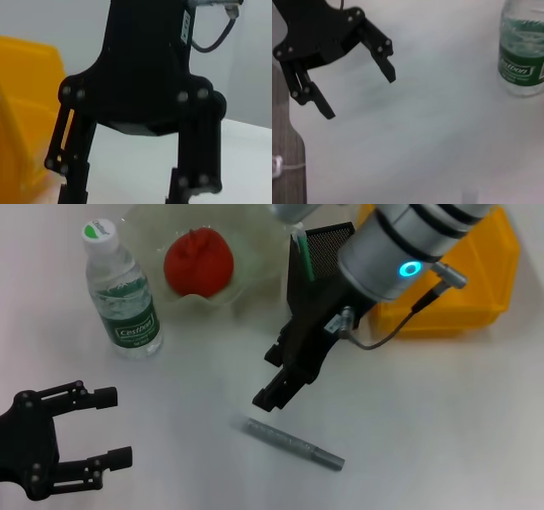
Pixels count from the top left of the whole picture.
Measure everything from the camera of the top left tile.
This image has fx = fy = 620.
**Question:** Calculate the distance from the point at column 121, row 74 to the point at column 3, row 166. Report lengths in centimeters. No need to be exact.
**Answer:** The distance is about 19 cm.

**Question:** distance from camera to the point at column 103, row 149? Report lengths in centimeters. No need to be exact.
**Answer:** 70 cm from the camera.

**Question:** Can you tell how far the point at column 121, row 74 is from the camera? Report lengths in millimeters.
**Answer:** 340 mm, roughly.

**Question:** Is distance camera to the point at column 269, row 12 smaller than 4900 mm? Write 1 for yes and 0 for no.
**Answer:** 1

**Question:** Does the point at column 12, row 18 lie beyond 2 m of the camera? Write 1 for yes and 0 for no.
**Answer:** 0

